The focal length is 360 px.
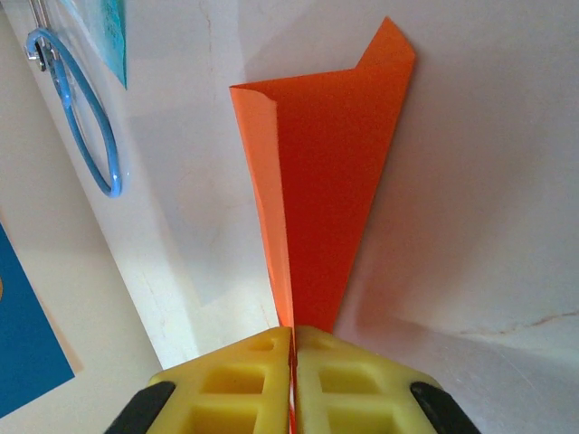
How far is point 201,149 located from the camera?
197 mm

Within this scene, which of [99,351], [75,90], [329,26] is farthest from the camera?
[99,351]

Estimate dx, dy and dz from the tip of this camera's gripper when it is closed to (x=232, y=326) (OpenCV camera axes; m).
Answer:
(-0.042, 0.048, 0.170)

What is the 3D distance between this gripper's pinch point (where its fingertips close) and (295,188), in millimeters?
41

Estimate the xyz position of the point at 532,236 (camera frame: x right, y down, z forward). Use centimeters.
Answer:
(5.6, 0.4, 8.0)

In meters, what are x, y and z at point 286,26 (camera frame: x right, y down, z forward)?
(0.000, -0.062, 0.115)

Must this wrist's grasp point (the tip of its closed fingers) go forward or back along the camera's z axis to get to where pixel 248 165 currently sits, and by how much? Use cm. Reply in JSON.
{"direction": "forward", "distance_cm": 6.6}

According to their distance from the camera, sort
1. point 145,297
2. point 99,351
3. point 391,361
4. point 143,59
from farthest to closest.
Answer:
point 99,351 > point 145,297 > point 143,59 > point 391,361

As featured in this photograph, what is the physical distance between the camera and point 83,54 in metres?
0.31

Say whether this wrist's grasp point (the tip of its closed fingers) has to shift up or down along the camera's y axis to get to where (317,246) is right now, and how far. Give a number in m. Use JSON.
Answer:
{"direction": "up", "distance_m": 0.025}

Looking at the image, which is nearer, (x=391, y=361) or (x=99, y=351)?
(x=391, y=361)

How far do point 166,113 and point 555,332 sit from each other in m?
0.21

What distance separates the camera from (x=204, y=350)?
36.1 centimetres

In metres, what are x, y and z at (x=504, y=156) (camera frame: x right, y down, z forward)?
(0.049, -0.013, 0.079)

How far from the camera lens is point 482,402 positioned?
0.357 ft

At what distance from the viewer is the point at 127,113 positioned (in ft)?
0.91

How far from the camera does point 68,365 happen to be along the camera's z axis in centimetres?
59.9

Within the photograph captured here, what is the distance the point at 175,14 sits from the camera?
166 mm

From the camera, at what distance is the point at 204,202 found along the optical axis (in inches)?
8.63

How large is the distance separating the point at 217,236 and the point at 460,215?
0.520 ft

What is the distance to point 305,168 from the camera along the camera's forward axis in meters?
0.09

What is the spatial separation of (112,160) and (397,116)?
315 millimetres

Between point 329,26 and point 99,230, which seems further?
point 99,230

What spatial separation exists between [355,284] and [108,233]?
54.8 centimetres

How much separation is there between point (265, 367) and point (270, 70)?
4.01 inches

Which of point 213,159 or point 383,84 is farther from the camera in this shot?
point 213,159

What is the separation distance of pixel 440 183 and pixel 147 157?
0.24 meters
